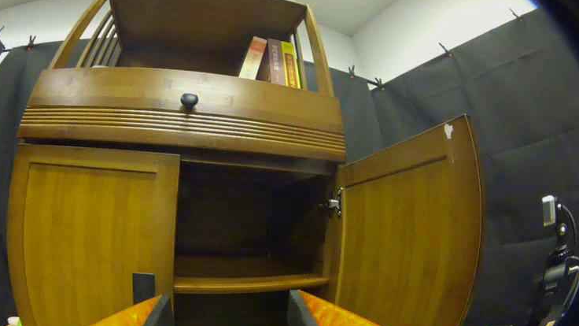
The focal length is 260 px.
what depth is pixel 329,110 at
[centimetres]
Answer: roughly 46.4 centimeters
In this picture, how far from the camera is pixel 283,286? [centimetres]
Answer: roughly 35.0 centimeters
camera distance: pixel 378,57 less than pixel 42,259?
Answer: no
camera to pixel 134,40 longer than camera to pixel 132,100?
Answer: yes
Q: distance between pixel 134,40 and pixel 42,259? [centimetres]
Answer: roughly 83.2 centimeters
